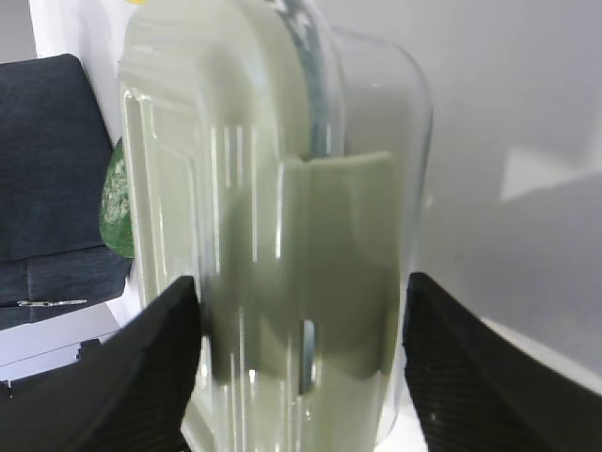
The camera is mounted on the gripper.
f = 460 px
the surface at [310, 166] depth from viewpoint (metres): 0.082
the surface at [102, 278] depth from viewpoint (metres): 0.409
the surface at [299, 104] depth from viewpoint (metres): 0.082
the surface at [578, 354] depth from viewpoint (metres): 0.100
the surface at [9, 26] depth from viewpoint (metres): 1.081
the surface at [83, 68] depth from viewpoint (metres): 0.482
